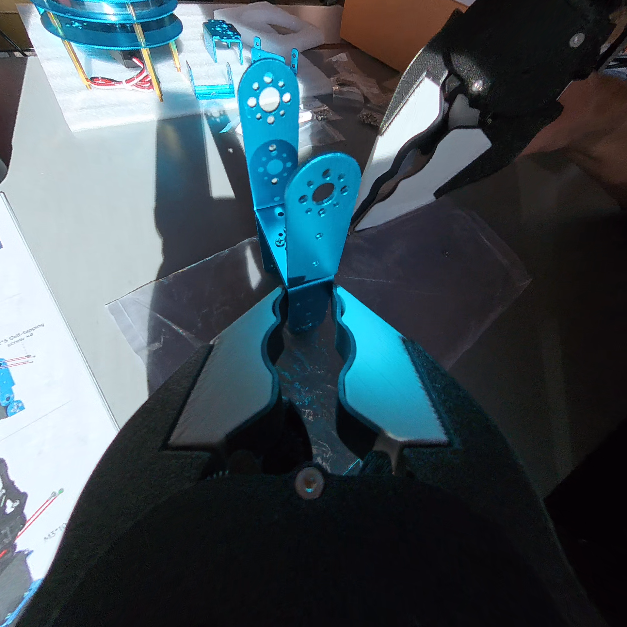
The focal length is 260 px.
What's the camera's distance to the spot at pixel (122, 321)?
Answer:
172 millimeters
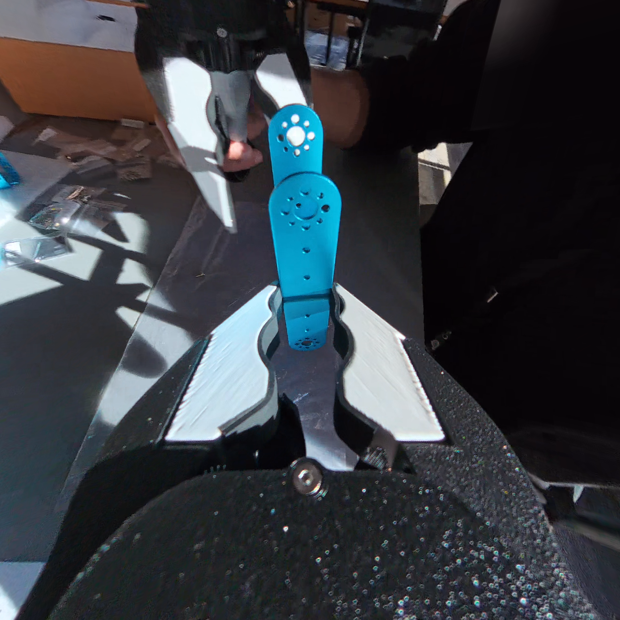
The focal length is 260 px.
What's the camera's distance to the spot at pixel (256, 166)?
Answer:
384 millimeters
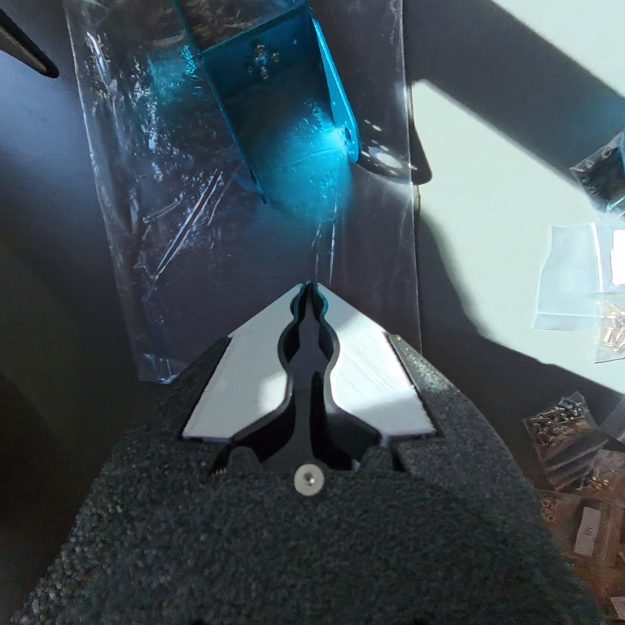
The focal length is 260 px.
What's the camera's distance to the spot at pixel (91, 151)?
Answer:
146 millimeters
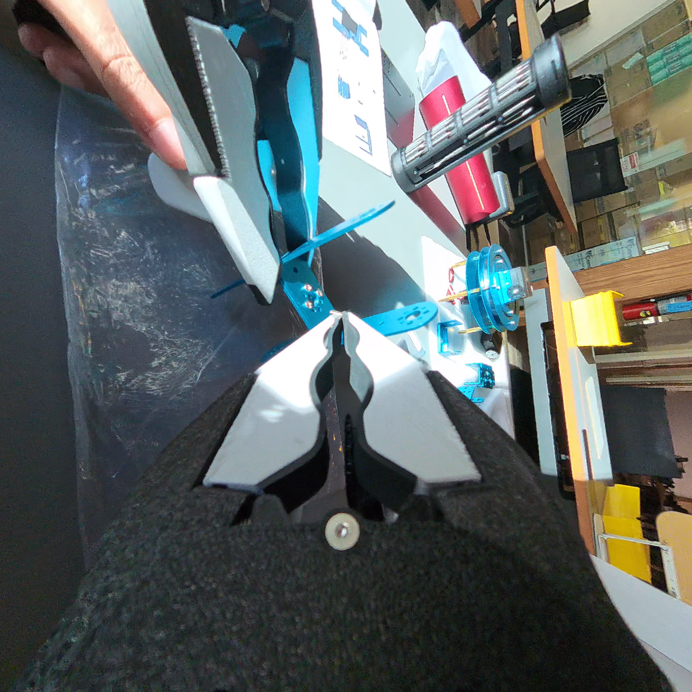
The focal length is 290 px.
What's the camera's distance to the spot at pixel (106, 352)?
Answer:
156 millimeters
